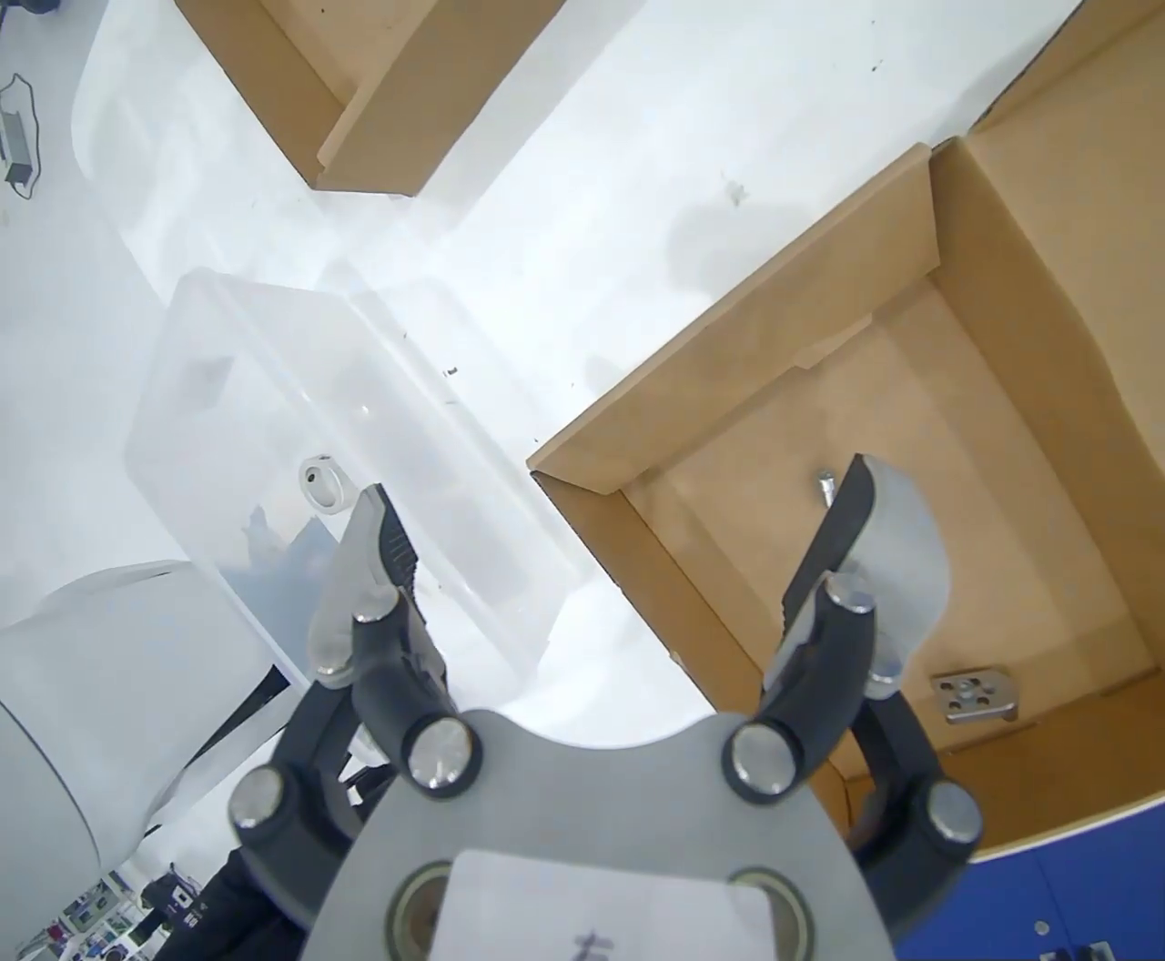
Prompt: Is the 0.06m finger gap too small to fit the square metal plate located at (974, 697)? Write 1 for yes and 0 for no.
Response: 0

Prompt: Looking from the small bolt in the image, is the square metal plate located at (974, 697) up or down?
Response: down

